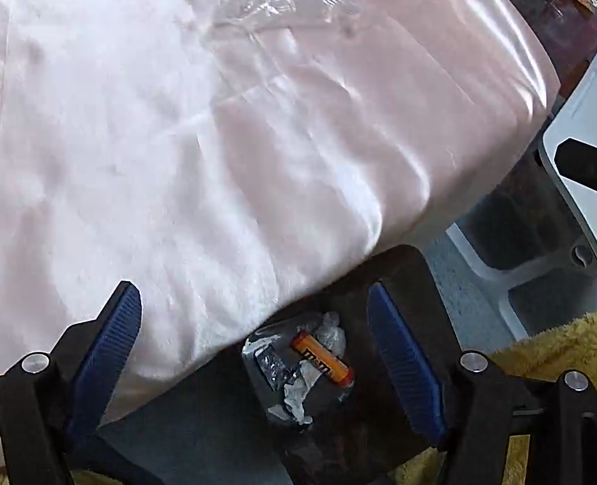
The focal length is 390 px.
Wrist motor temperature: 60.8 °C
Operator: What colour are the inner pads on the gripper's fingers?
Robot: The inner pads on the gripper's fingers are blue.
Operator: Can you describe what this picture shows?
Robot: A black gripper with two fingers is over the edge of a surface covered in shiny pale pink fabric, with a bin below holding some litter and part of a fuzzy yellowish-brown fabric at the lower right.
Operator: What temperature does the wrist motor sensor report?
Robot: The wrist motor sensor reports 60.8 °C.
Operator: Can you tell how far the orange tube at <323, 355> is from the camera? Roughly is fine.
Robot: Depth: 52 cm.
